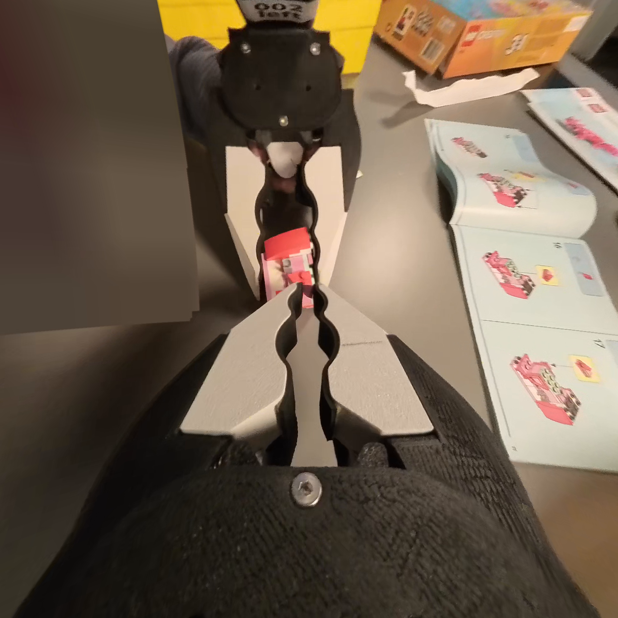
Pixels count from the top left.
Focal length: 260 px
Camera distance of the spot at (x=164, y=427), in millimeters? 65
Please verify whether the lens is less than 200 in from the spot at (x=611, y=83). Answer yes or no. Yes.
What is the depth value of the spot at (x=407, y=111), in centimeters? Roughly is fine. 34
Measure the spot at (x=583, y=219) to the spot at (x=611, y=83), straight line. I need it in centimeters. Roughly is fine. 348
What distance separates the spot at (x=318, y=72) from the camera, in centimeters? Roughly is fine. 15
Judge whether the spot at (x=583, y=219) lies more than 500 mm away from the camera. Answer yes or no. No.
